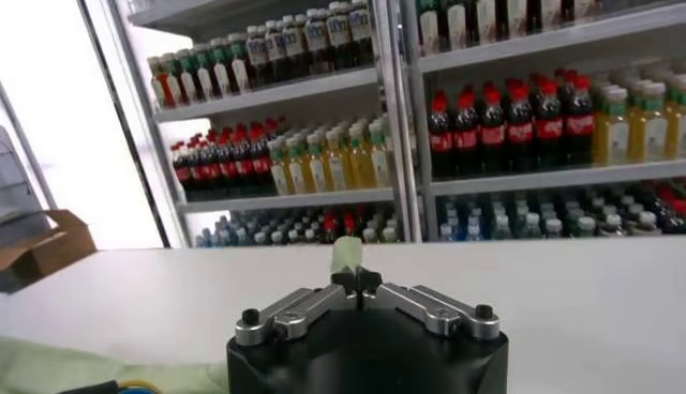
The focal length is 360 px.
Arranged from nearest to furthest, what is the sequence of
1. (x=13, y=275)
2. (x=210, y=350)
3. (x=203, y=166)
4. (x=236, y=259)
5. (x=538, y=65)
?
(x=210, y=350) < (x=236, y=259) < (x=538, y=65) < (x=203, y=166) < (x=13, y=275)

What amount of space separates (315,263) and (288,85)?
708mm

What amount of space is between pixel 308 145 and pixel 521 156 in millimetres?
657

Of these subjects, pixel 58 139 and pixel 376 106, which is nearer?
pixel 376 106

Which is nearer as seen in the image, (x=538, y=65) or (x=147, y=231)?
(x=538, y=65)

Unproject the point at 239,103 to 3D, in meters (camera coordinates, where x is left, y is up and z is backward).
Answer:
(0.354, 0.322, -1.168)

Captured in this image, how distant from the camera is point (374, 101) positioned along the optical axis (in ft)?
4.408

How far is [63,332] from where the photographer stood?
0.523 meters

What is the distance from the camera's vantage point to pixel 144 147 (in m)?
2.195

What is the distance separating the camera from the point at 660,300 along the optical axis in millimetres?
363

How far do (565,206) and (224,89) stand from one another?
1.169m

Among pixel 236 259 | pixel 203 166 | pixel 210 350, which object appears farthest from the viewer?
pixel 203 166

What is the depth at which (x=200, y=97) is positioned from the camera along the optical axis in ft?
4.190

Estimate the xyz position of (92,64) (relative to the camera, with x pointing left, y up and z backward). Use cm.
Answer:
(152.5, 81.8, -211.2)

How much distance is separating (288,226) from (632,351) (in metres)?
1.169

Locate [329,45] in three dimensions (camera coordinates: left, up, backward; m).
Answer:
(0.053, 0.474, -1.079)

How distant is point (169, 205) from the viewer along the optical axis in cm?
225.5

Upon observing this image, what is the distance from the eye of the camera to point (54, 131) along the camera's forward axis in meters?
2.398

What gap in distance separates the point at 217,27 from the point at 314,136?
744mm

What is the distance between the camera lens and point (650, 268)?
0.410 meters

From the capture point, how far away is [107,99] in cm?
216.4

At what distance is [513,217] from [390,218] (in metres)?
0.397
